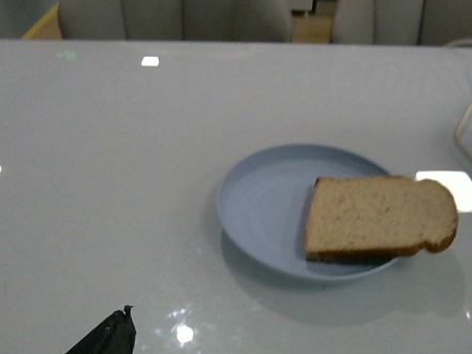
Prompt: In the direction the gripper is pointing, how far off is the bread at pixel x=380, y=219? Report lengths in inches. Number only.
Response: 10.3

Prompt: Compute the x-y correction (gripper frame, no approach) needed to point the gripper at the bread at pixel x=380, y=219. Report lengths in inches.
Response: right: 4.1, then down: 5.2

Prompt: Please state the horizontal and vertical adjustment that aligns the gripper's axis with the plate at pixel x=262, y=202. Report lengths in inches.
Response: left: 0.1, then down: 5.9

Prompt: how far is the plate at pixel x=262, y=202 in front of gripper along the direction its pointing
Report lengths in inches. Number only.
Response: 12.9

